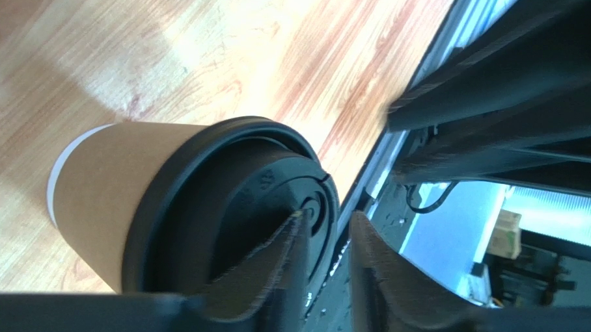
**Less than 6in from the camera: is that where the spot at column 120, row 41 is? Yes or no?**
no

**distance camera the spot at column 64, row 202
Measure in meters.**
0.169m

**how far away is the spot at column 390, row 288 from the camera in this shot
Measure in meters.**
0.079m

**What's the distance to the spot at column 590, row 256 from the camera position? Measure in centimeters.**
369.8cm

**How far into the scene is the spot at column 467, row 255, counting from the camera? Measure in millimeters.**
789mm

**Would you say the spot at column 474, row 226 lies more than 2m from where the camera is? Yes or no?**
no

